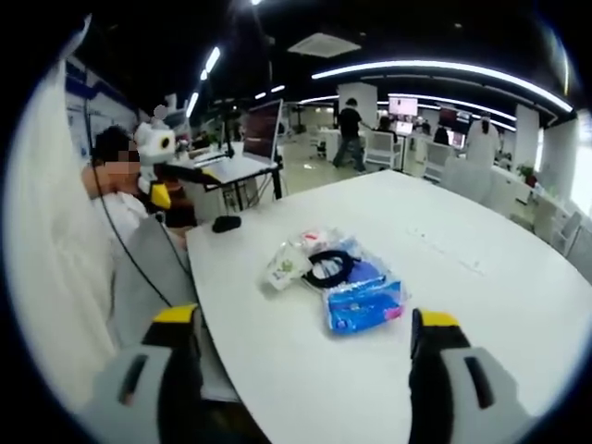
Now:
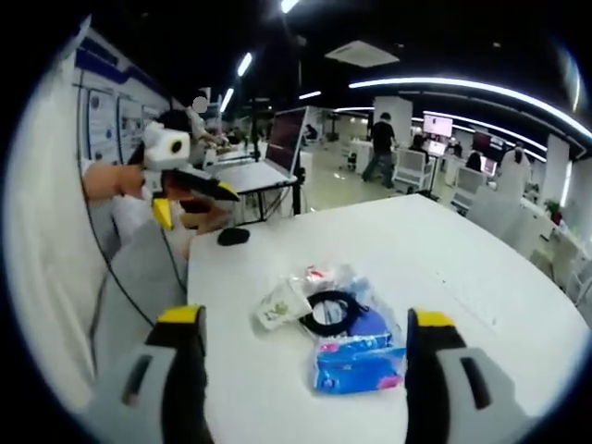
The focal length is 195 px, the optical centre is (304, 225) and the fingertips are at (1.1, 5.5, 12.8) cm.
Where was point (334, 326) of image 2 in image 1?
[333, 277]
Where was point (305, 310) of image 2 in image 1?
[307, 266]
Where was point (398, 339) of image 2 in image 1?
[390, 278]
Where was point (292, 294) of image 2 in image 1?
[295, 250]
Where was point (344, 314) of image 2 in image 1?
[340, 267]
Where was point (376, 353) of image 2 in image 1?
[376, 290]
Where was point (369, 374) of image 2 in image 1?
[375, 309]
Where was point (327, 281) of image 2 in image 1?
[321, 242]
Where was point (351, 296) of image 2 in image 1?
[344, 252]
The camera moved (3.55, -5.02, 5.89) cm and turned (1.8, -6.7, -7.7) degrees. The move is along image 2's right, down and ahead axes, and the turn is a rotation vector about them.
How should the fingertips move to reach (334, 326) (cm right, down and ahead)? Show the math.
Match in image 1: (333, 277)
Lens distortion: too large to triangulate
Depth by eye ≈ 31.0 cm
Right of the camera ≈ 5.4 cm
Down from the camera ≈ 17.8 cm
From the fingertips = (right, down, depth) - fingertips = (5.4, 17.8, 31.0) - (1.1, 5.5, 12.8) = (4.3, 12.3, 18.2) cm
Between the fingers? no
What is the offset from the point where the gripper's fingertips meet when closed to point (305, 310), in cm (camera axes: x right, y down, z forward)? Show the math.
Match in image 1: (307, 266)
Lens distortion: too large to triangulate
Depth by eye ≈ 30.0 cm
Right of the camera ≈ 0.3 cm
Down from the camera ≈ 14.0 cm
From the fingertips = (right, down, depth) - fingertips = (0.3, 14.0, 30.0) - (1.1, 5.5, 12.8) = (-0.8, 8.5, 17.2) cm
Between the fingers? no
